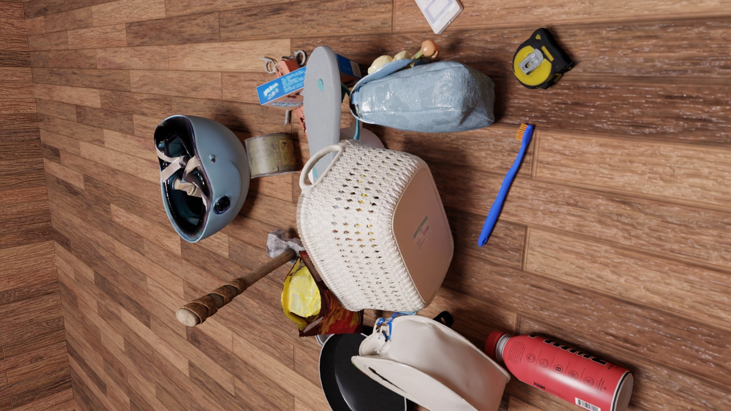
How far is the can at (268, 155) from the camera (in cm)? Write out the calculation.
Opposite edges: (247, 158), (294, 150)
Physical size across the view ≈ 9.0 cm
Size in pixels = √((294 - 247)² + (158 - 150)²) = 48 px
Focal length ≈ 520 px
Depth = focal length · physical size / size in pixels = 520 · 9.0 / 48 = 97.5 cm
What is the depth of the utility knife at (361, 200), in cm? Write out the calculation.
Opposite edges: (358, 164), (364, 246)
Physical size across the view ≈ 13.0 cm
Size in pixels = √((364 - 358)² + (246 - 164)²) = 82 px
Depth = focal length · physical size / size in pixels = 520 · 13.0 / 82 = 82.4 cm
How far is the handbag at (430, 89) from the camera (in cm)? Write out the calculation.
Opposite edges: (350, 90), (494, 104)
Physical size across the view ≈ 19.3 cm
Size in pixels = √((494 - 350)² + (104 - 90)²) = 145 px
Depth = focal length · physical size / size in pixels = 520 · 19.3 / 145 = 69.2 cm
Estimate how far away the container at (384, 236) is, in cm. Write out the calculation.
Opposite edges: (357, 140), (357, 311)
Physical size across the view ≈ 23.7 cm
Size in pixels = 311 - 140 = 171 px
Depth = focal length · physical size / size in pixels = 520 · 23.7 / 171 = 72.1 cm
